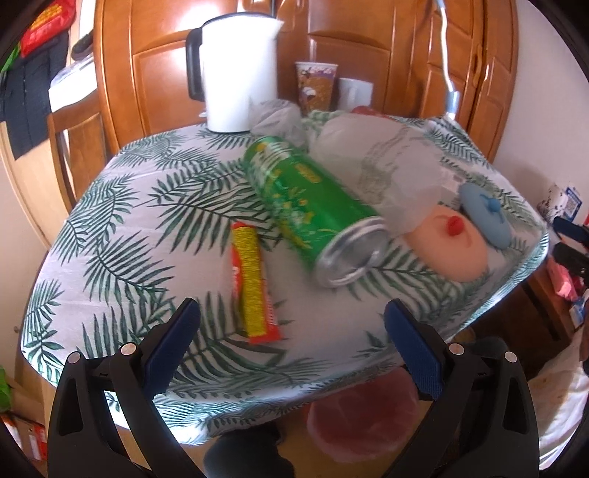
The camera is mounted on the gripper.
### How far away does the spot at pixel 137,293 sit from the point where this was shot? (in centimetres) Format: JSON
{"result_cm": 13.7}

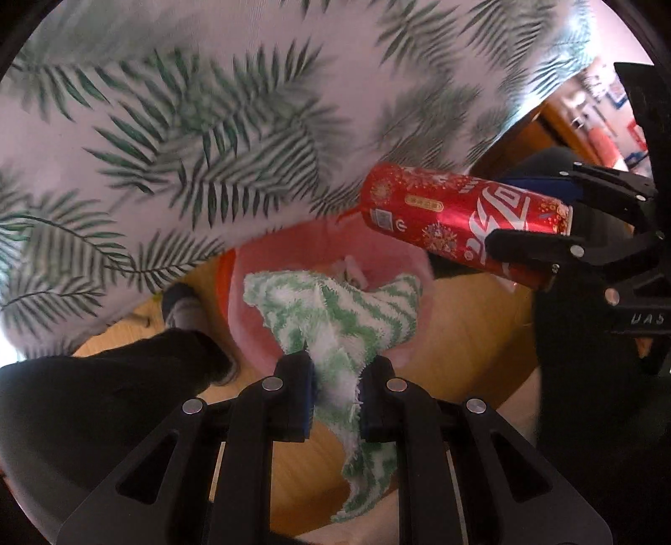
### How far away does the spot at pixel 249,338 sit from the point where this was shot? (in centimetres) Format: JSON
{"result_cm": 31.7}

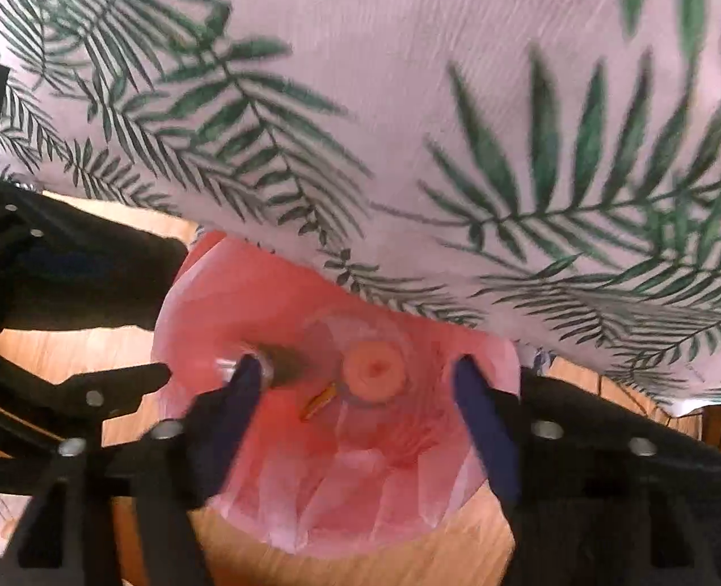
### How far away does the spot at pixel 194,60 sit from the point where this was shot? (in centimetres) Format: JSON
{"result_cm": 7.9}

